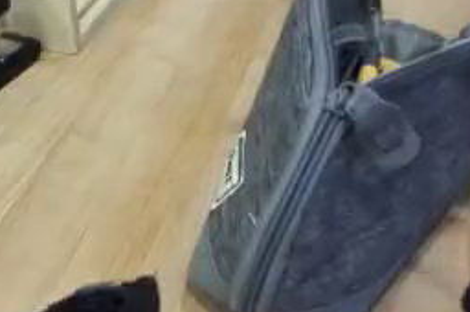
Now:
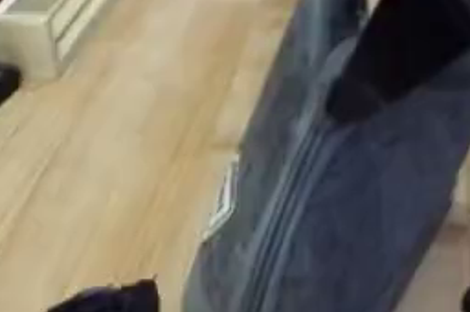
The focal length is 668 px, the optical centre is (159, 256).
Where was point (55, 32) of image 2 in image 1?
[78, 8]
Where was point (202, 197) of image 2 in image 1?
[213, 169]
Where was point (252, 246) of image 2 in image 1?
[263, 211]
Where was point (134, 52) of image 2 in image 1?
[155, 33]
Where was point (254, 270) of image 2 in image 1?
[263, 233]
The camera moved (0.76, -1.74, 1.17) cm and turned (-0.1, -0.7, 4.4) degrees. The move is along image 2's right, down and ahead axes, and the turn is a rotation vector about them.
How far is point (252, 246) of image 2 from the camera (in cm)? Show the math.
Match in image 1: (263, 211)
Lens distortion: small
Corrected for the turn = (263, 211) rotated by (0.1, 0.7, -4.4) degrees = (268, 202)
Parallax in y = 202 - 246 = -44 px
Pixels from centre = 202 - 256 = -54 px
Depth = (focal length · move down - pixels from centre · move ahead) / parallax = (668 · (-1.74) - (-54) · 1.17) / (-44) = (-1162.32 - (-63.18)) / (-44) = -1099.14 / (-44) = 25.0 cm
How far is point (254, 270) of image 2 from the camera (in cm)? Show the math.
Match in image 1: (263, 233)
Lens distortion: small
Corrected for the turn = (263, 233) rotated by (0.1, 0.7, -4.4) degrees = (269, 224)
Parallax in y = 224 - 270 = -46 px
Pixels from centre = 224 - 256 = -32 px
Depth = (focal length · move down - pixels from centre · move ahead) / parallax = (668 · (-1.74) - (-32) · 1.17) / (-46) = (-1162.32 - (-37.44)) / (-46) = -1124.88 / (-46) = 24.5 cm
